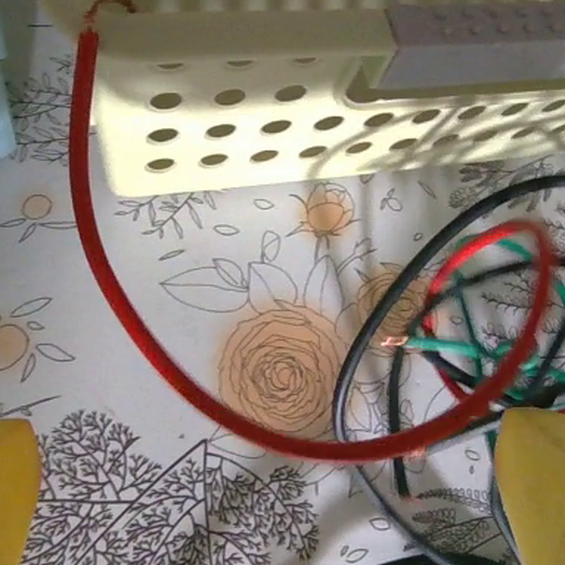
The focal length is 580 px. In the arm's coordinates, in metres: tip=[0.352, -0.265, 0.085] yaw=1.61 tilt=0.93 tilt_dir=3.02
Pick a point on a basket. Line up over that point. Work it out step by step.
Basket: at (331, 27)
Spot straight below the gripper: (215, 474)
Gap right in the image ≈ 0.009 m
Gap up in the image ≈ 0.072 m
Image right, in the arm's axes = (cos(yaw), sin(yaw)) = (cos(1.61), sin(1.61)) = (-0.039, 0.999)
Image up, in the arm's axes = (-sin(yaw), cos(yaw)) = (-0.999, -0.039)
Move = gap right * image right + gap up * image up = 0.009 * (-0.039, 0.999) + 0.072 * (-0.999, -0.039) = (-0.072, 0.006) m
Goal = tip + move = (0.352, -0.265) + (-0.072, 0.006) = (0.280, -0.259) m
Distance to move = sqrt((-0.072)^2 + 0.006^2) = 0.072 m
Lined up already (within 0.02 m)? 0.072 >= 0.02, so no
